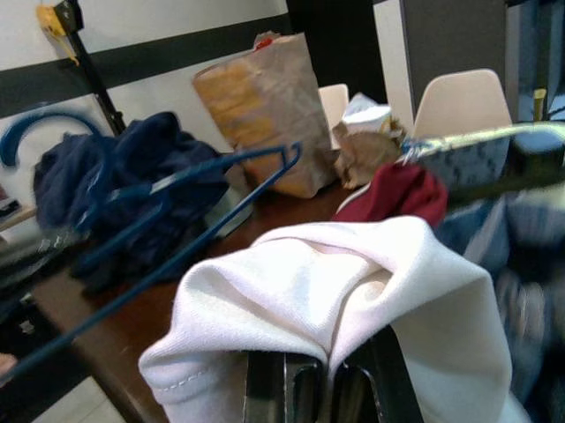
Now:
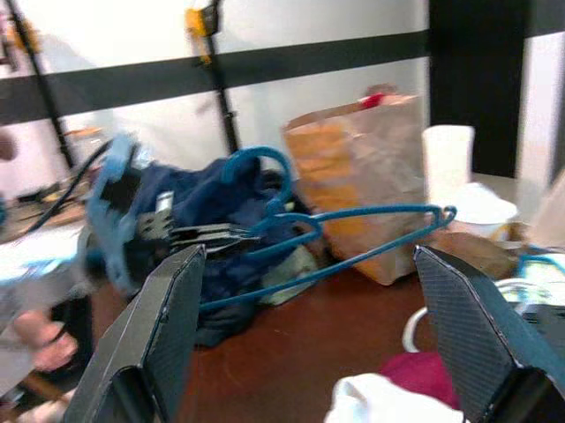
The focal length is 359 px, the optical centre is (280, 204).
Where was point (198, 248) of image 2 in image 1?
on the gripper
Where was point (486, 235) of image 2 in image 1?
[376, 130]
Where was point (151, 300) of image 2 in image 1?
on the gripper
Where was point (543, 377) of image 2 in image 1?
on the gripper
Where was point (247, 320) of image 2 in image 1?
[201, 250]
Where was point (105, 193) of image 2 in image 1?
moved
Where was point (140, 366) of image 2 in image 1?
on the gripper
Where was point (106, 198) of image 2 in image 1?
moved
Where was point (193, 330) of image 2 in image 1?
on the gripper
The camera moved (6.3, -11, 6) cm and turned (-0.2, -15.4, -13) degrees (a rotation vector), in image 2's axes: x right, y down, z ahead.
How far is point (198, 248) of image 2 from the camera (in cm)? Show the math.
Match in image 1: it moves with the camera, so can't triangulate
Estimated depth: about 10.5 cm
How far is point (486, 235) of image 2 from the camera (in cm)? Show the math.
Match in image 1: (376, 130)
Lens distortion: small
With the camera's turn undone = (376, 130) rotated by (0.2, 15.4, 13) degrees = (507, 158)
Disparity in y = 158 - 235 = -77 px
Pixels from centre = 158 - 204 = -46 px
Depth = (focal length * move down - pixels from centre * move ahead) / disparity = (359 * (-11) - (-46) * 6) / (-77) = (-3949 - (-276)) / (-77) = -3673 / (-77) = 47.7 cm
